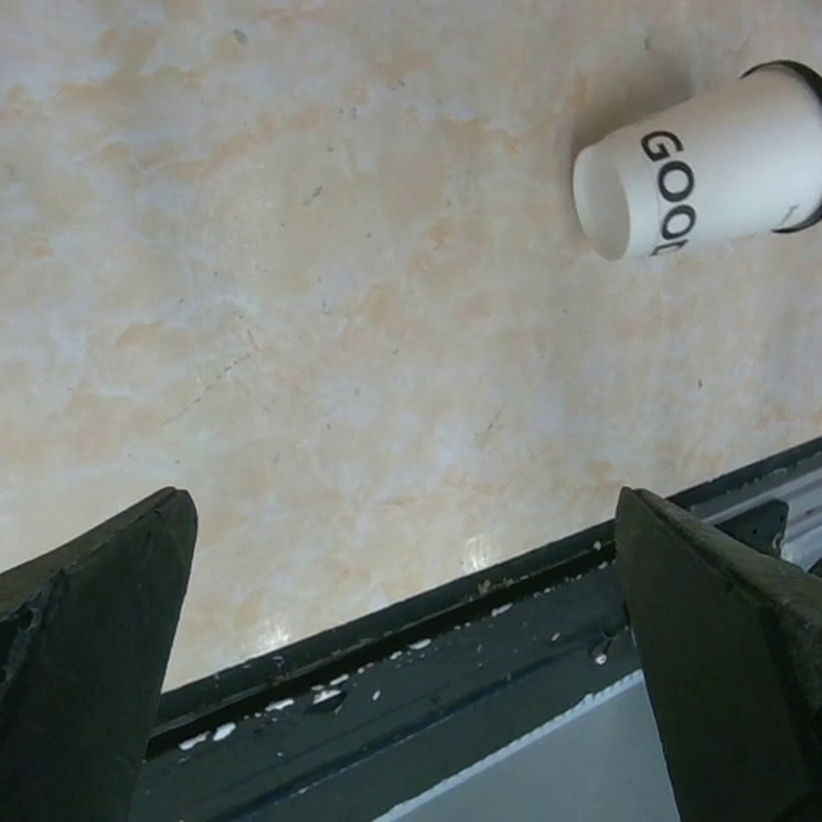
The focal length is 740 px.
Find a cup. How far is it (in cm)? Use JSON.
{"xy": [735, 166], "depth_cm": 36.3}
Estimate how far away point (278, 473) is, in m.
0.361
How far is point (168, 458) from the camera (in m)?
0.327
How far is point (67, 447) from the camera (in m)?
0.301
